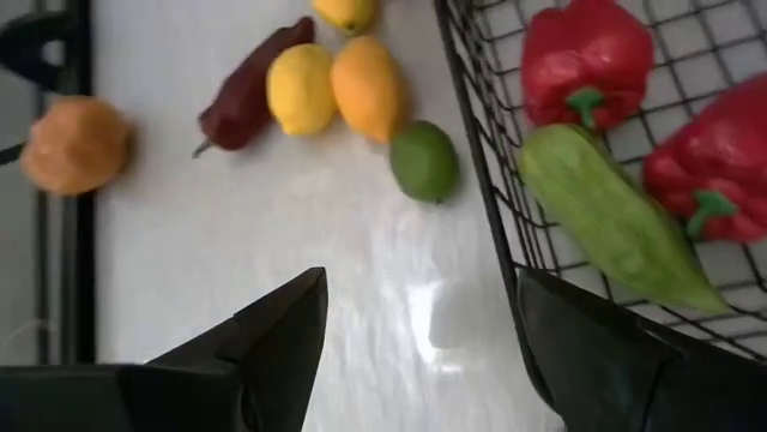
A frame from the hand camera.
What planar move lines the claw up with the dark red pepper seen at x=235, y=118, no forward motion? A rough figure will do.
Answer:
13 cm left; 3 cm up
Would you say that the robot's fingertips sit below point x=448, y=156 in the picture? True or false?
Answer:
true
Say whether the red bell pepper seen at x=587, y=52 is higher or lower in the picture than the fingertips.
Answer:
higher
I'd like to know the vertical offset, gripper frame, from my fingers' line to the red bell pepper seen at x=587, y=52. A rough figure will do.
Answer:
7 cm up
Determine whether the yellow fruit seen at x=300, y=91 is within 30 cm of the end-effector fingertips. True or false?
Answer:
true
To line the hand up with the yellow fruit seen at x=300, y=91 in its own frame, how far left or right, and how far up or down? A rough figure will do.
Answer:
7 cm left; 5 cm up
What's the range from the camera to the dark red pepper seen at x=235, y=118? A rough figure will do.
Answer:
about 30 cm
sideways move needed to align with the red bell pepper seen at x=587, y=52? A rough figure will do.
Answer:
9 cm right
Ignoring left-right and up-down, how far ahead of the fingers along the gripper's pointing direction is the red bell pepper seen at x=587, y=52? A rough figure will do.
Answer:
about 12 cm
